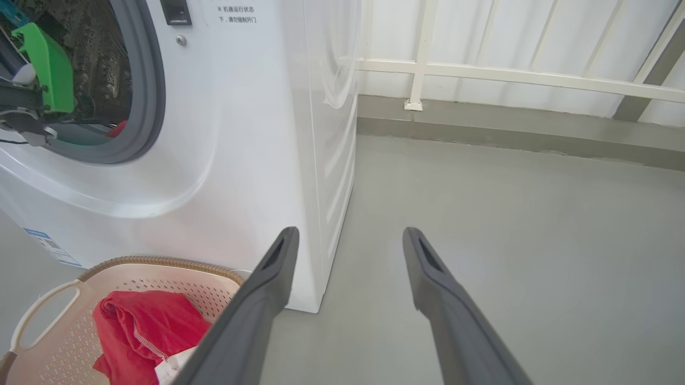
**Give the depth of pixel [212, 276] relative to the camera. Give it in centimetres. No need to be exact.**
approx. 38 centimetres

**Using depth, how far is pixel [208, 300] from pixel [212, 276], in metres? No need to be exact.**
approx. 0.06 metres

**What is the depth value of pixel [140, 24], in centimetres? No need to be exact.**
approx. 20 centimetres

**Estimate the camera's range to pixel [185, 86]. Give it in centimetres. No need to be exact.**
approx. 23 centimetres

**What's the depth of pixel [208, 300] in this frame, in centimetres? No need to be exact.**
approx. 41 centimetres

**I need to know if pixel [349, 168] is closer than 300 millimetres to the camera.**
no

